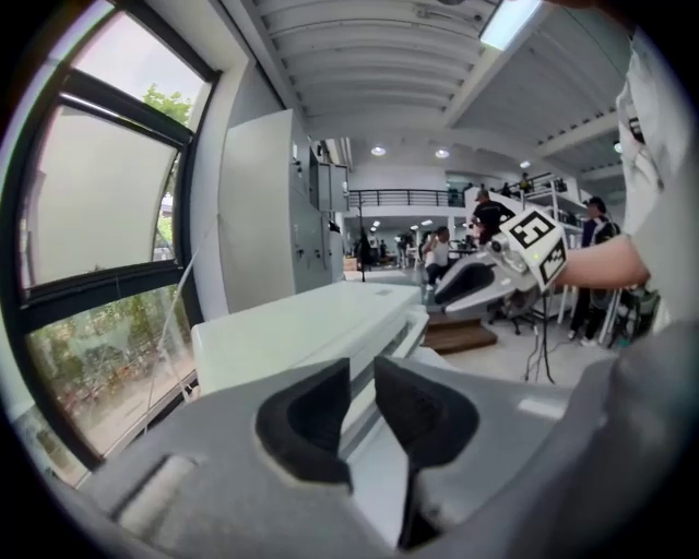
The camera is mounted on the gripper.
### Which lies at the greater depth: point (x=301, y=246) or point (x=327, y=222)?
point (x=327, y=222)

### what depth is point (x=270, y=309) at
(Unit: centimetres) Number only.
28.2

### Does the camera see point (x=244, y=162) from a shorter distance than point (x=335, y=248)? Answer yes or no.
Yes.

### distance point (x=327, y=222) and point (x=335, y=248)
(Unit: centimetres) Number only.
34.9

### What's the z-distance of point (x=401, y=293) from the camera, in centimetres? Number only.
34.0

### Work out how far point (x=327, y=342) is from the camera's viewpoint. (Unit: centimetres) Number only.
17.2

